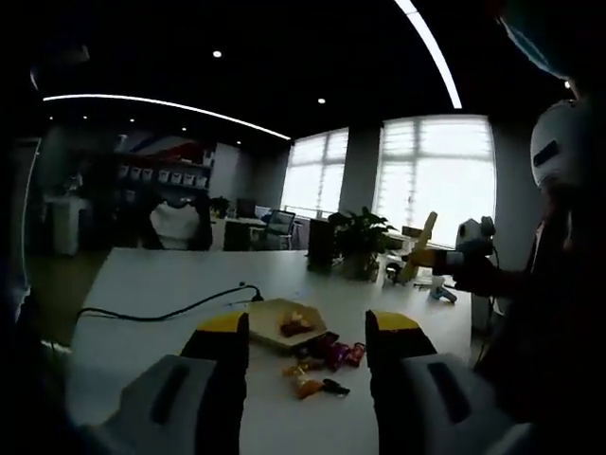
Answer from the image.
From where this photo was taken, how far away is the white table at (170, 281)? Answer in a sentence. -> I'd estimate 0.54m.
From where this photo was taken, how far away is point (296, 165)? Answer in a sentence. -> I'd estimate 4.11m.
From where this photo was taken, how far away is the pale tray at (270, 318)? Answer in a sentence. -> I'd estimate 0.48m.
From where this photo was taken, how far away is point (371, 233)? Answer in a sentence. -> I'd estimate 1.00m.
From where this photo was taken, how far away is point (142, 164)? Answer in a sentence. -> I'd estimate 3.21m.
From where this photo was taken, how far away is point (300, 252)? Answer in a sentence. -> I'd estimate 1.39m.
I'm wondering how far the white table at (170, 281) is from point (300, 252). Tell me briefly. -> Roughly 0.95m in a straight line.
